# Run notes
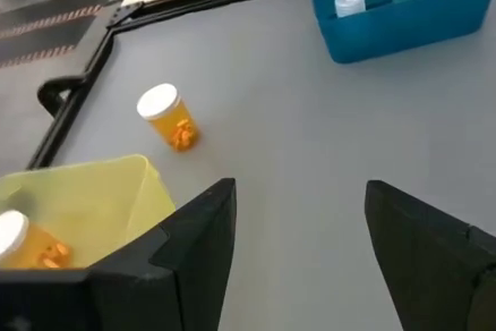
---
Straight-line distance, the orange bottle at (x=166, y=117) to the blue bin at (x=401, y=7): 27 cm.
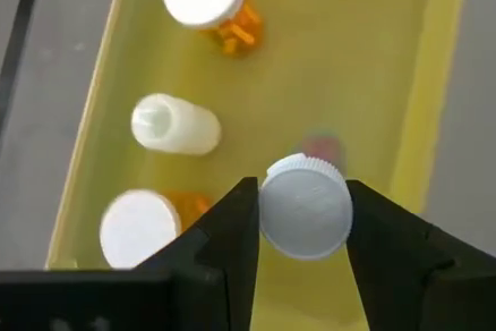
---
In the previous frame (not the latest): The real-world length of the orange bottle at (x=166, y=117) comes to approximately 8 cm.
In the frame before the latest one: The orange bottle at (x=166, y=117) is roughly 4 cm across.
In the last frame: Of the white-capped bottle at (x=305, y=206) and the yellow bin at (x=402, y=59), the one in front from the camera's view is the white-capped bottle.
